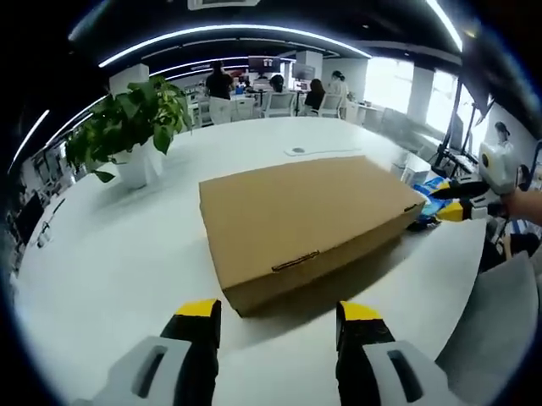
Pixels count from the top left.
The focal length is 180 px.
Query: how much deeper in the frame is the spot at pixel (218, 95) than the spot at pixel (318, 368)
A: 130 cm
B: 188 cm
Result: B
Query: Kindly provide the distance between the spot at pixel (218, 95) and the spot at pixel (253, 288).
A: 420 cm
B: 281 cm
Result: B
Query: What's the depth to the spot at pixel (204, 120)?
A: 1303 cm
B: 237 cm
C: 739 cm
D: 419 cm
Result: B
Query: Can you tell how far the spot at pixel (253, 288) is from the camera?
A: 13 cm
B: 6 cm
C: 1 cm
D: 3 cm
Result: A
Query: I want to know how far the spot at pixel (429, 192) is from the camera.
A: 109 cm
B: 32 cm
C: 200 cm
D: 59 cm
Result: B
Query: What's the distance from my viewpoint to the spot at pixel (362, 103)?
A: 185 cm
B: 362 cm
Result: B
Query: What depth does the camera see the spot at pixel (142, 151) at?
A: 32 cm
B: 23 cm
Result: A
